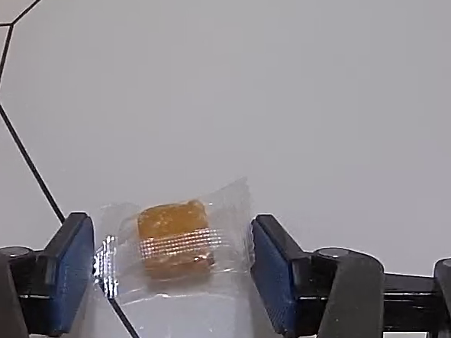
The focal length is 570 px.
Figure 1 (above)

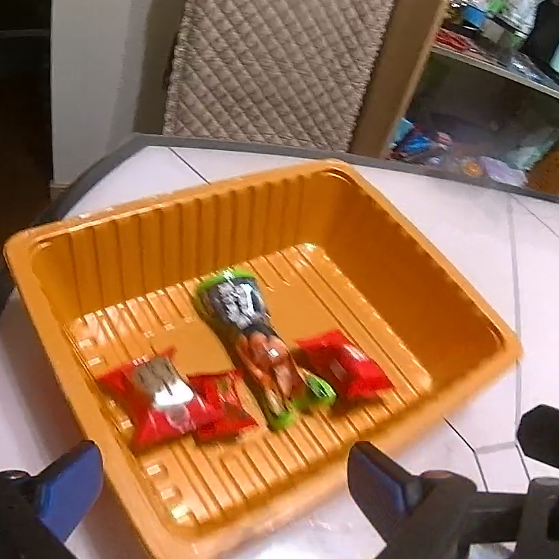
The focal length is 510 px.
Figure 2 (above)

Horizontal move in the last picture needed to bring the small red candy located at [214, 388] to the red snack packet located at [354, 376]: right.
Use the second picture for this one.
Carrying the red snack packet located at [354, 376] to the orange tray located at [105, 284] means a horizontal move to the left in the frame.
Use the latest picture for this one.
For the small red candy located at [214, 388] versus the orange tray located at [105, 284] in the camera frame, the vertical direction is down.
